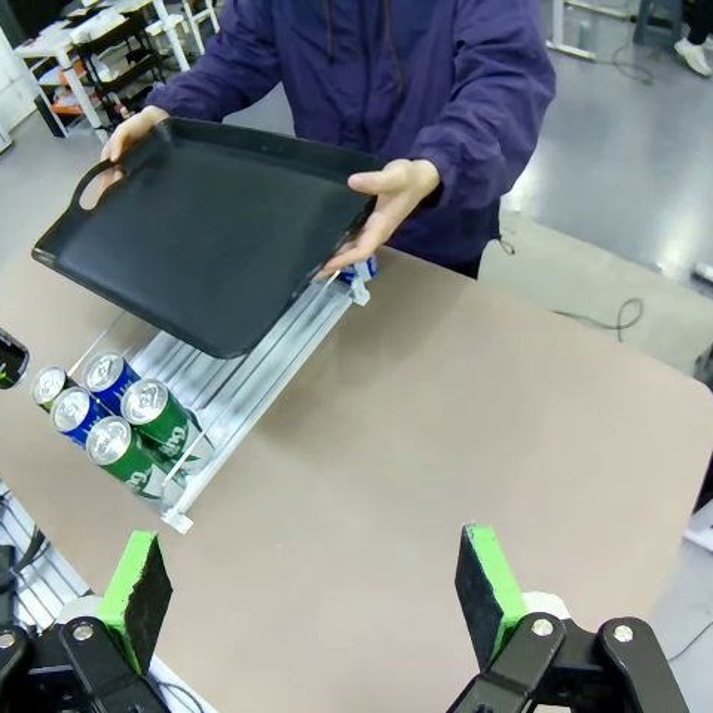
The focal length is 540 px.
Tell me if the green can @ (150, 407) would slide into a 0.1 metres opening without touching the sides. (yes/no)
yes
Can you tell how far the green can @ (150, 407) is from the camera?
roughly 50.0 centimetres
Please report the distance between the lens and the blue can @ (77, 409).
roughly 52.0 centimetres
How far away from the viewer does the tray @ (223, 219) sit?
roughly 58.0 centimetres
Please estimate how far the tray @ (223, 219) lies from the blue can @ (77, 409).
roughly 26.1 centimetres
